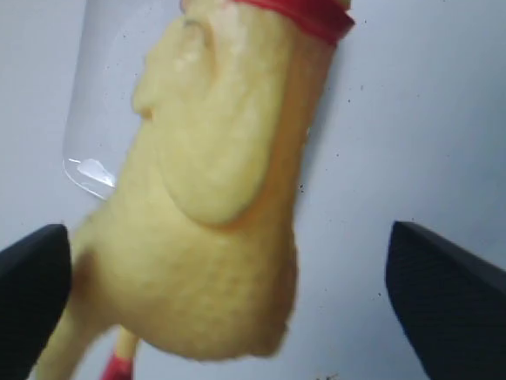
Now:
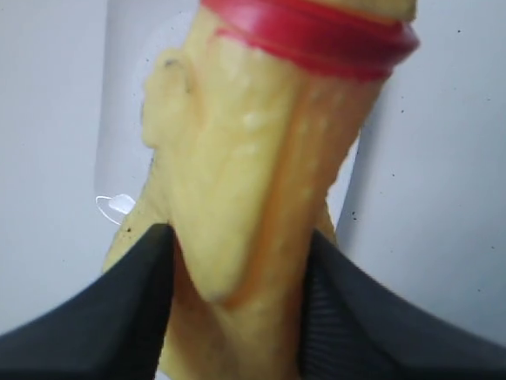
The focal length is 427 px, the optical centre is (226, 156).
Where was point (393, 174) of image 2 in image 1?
[337, 155]
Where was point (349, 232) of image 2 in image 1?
[296, 203]
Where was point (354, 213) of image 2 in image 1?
[302, 186]
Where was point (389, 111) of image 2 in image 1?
[338, 101]
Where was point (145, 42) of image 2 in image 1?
[125, 18]
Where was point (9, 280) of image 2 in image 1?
out of view
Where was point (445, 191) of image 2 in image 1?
[377, 171]
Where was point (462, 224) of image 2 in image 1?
[389, 199]
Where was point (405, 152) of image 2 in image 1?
[348, 136]
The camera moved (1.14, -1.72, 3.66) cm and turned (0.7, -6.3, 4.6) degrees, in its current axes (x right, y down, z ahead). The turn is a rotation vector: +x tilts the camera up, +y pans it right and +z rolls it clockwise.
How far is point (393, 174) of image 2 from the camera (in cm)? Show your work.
In image 1: (337, 155)
Lens distortion: small
Corrected for the turn = (337, 155) rotated by (-0.7, 6.3, -4.6) degrees = (389, 149)
Shift in y = 149 − 174 = -25 px
Pixels from centre = 149 − 156 = -7 px
Depth = (focal length × move down − pixels from centre × move ahead) ÷ shift = (427 × (-1.72) − (-7) × 3.66) ÷ (-25) = (-734.44 − (-25.62)) ÷ (-25) = -708.82 ÷ (-25) = 28.4 cm
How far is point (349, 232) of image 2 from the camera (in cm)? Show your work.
In image 1: (296, 203)
Lens distortion: small
Corrected for the turn = (296, 203) rotated by (-0.7, 6.3, -4.6) degrees = (349, 202)
Shift in y = 202 − 232 = -30 px
Pixels from centre = 202 − 156 = 46 px
Depth = (focal length × move down − pixels from centre × move ahead) ÷ shift = (427 × (-1.72) − 46 × 3.66) ÷ (-30) = (-734.44 − 168.36) ÷ (-30) = -902.8 ÷ (-30) = 30.1 cm
